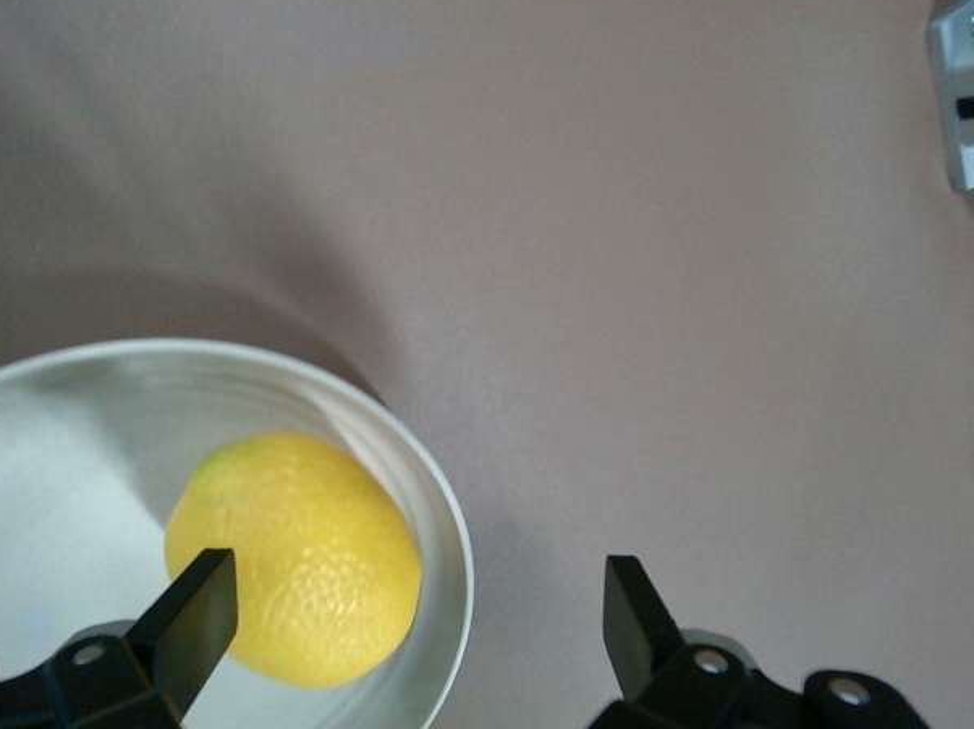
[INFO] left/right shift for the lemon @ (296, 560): left: 1.2 in
